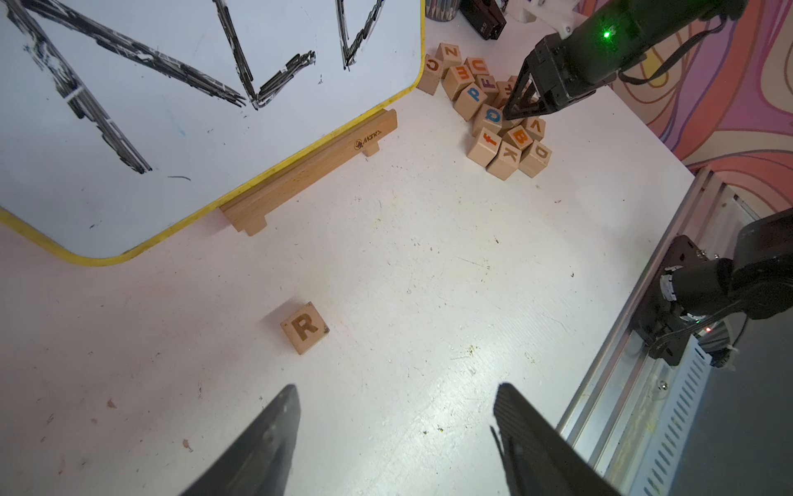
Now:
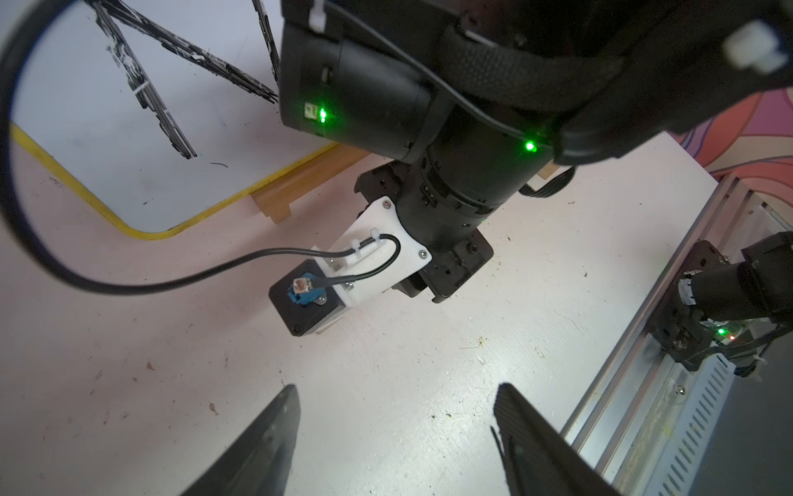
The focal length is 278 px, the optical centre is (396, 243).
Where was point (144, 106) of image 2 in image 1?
[80, 115]
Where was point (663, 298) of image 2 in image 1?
[646, 295]
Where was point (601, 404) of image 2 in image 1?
[589, 405]
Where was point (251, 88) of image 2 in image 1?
[213, 91]
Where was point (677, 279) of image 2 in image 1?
[659, 275]
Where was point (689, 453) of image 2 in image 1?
[671, 446]
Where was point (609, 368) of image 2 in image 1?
[596, 369]
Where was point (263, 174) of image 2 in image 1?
[232, 185]
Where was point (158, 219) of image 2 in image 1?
[110, 243]
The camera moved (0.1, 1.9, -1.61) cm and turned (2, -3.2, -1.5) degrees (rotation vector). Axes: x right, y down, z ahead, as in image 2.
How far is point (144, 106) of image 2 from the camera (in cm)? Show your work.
Match in image 1: (80, 115)
Lens distortion: small
Corrected for the turn = (80, 115) rotated by (-2, 3.2, 1.5) degrees = (121, 126)
Disparity in x = 121 - 144 = -23 px
Pixels from centre = 121 - 396 = -275 px
Depth = (focal length * move right - pixels from centre * move ahead) / disparity = (278 * 0.1 - (-275) * (-1.61)) / (-23) = (27.8 - 442.75) / (-23) = -414.95 / (-23) = 18.0 cm
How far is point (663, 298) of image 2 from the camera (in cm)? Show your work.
Match in image 1: (646, 295)
Lens distortion: small
Corrected for the turn = (646, 295) rotated by (-2, 3.2, 1.5) degrees = (676, 315)
Disparity in y = 315 - 298 = 17 px
Pixels from centre = 315 - 243 = 72 px
Depth = (focal length * move down - pixels from centre * move ahead) / disparity = (278 * 1.9 - 72 * (-1.61)) / 17 = (528.2 - (-115.92)) / 17 = 644.12 / 17 = 37.9 cm
